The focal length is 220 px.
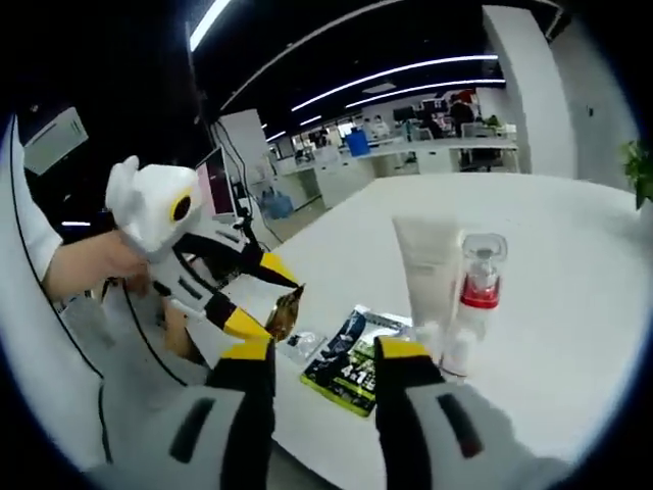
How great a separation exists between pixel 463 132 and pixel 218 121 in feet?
15.460

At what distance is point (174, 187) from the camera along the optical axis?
12.8 cm

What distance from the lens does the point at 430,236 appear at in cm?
15.7

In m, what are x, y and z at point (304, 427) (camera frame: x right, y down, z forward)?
(-0.024, 0.218, 0.185)

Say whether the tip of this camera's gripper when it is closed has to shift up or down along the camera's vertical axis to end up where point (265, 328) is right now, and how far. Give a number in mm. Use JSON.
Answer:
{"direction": "down", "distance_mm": 21}

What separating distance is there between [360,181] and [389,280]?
245.4cm

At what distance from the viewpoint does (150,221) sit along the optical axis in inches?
4.79

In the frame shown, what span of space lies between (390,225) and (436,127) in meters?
3.820

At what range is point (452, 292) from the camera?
161 mm

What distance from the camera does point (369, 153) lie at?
103.40 inches

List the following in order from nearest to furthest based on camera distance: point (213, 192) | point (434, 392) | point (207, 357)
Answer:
point (434, 392)
point (207, 357)
point (213, 192)

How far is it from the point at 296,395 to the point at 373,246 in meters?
0.385

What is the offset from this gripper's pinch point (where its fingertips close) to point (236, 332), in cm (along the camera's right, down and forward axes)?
(-8.5, 1.9, 3.0)

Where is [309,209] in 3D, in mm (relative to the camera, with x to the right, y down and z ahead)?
(-262, -585, 3648)

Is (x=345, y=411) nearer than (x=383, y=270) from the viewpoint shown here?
Yes

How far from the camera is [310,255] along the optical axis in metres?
0.579

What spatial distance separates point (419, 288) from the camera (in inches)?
7.08

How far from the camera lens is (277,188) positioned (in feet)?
12.121

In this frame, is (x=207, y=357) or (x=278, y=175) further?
(x=278, y=175)

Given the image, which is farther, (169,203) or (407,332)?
(407,332)

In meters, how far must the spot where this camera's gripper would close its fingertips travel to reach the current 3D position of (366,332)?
0.189

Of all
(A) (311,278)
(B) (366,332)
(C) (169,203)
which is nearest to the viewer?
(C) (169,203)

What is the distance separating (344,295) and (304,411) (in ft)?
0.751

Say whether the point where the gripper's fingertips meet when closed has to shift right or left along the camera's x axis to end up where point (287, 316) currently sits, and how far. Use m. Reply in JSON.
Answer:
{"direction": "left", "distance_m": 0.046}

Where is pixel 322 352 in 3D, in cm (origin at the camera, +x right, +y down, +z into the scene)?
(-0.3, 15.9, 28.5)

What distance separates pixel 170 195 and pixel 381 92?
6.014 metres

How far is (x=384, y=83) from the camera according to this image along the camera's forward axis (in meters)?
4.157
